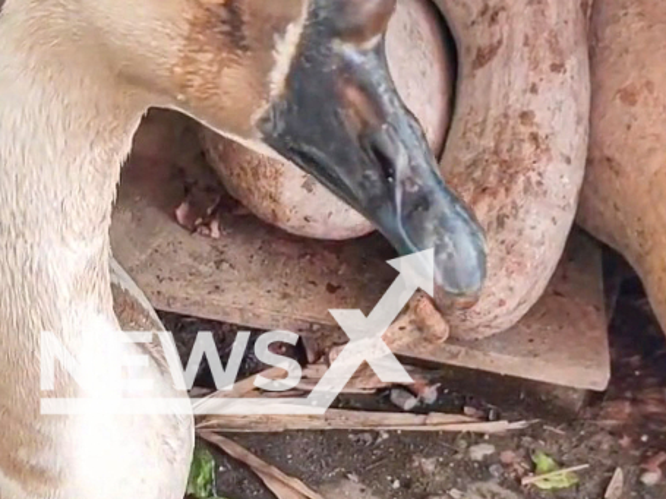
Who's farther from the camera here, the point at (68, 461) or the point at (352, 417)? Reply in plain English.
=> The point at (352, 417) is more distant.
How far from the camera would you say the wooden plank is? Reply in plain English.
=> Looks like 75.8 cm.
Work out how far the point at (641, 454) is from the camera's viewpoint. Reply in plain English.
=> I'd say 75.3 cm.
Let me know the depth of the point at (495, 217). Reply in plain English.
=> I'd estimate 72.4 cm.
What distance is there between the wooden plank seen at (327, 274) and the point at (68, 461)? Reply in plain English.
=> It's about 18.6 cm.
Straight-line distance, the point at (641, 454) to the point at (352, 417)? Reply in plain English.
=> Somewhere around 10.8 cm.
